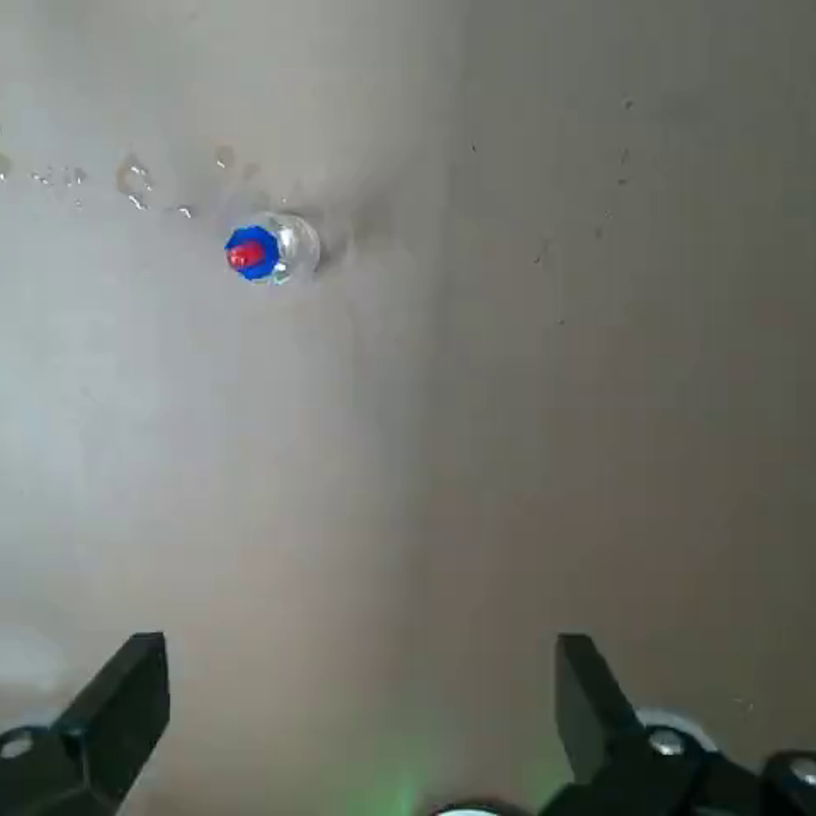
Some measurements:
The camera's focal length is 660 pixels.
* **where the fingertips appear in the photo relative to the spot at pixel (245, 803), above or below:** above
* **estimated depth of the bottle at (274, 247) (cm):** 44.6
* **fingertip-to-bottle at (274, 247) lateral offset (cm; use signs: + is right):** -8.0
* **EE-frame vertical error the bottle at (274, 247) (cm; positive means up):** 13.1
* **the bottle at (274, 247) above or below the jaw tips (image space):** above
